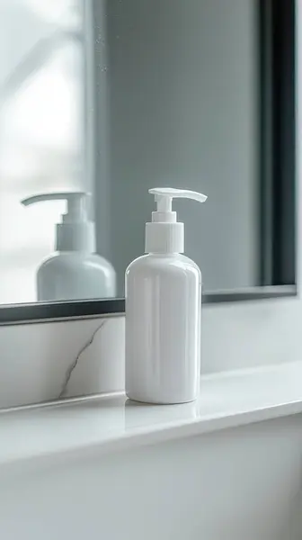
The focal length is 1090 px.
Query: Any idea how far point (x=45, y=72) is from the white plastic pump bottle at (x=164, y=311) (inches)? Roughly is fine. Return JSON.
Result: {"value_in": 9}
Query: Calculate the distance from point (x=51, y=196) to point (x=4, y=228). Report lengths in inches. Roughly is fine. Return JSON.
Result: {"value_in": 2}
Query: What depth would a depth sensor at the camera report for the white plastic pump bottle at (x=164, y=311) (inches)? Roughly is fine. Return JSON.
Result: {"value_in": 35}
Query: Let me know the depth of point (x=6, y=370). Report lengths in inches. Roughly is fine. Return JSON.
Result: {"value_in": 34}
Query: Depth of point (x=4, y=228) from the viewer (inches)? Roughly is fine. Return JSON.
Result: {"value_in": 34}
